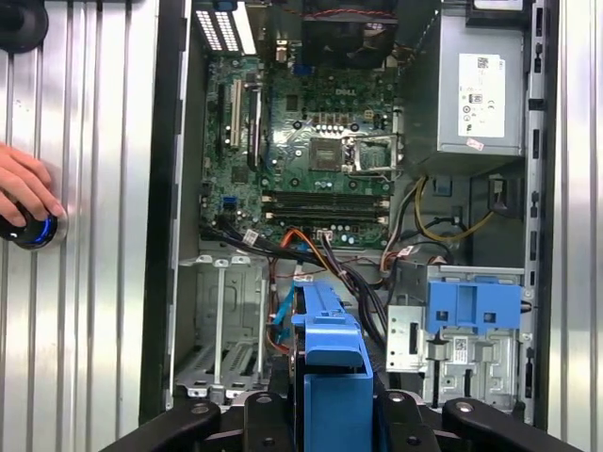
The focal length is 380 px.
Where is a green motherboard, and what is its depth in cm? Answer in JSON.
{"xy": [300, 151], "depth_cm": 48.3}
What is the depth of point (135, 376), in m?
0.50
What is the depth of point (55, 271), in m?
0.50
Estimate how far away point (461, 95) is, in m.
0.34
